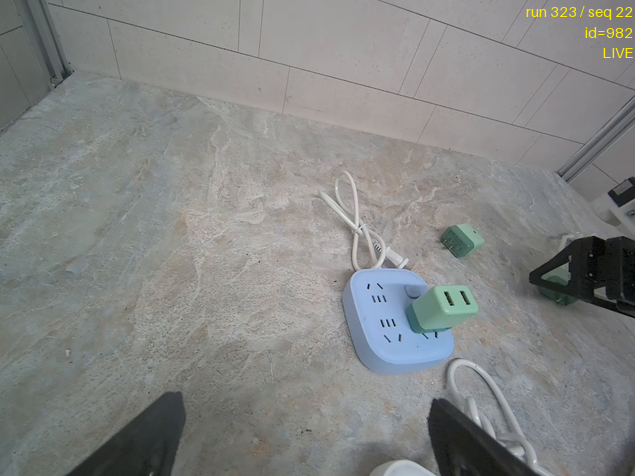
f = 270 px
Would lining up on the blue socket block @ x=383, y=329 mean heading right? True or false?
True
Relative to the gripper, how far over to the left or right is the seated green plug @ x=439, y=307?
0.113 metres right
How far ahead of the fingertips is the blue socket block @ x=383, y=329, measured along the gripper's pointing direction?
Roughly 0.129 metres
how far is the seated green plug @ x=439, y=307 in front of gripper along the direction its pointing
Roughly 0.117 metres
